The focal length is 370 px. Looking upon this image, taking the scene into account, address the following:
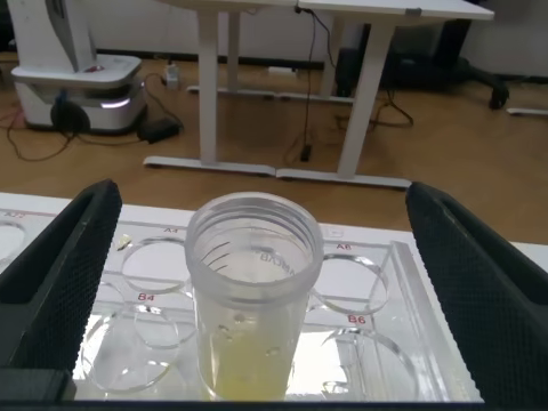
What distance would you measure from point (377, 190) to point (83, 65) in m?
1.524

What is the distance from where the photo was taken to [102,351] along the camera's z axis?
179 millimetres

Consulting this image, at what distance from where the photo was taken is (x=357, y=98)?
1.428 meters

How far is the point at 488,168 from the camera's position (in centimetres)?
190.4

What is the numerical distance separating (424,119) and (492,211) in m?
0.902

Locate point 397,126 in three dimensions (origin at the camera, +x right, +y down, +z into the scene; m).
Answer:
(0.701, -0.453, 2.205)

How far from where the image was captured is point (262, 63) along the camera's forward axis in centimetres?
305.8

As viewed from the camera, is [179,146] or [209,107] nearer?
[209,107]

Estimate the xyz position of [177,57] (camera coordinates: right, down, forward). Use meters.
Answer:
(-0.804, -1.228, 3.016)

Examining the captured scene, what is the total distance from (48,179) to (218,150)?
2.537 feet

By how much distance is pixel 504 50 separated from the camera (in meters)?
2.918

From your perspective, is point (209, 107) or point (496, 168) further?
point (496, 168)

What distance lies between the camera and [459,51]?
2.721 meters

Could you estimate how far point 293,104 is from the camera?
7.732 ft

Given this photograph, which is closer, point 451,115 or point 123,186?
point 123,186

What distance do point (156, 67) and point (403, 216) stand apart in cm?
214.6

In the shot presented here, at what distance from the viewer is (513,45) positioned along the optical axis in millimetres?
2890
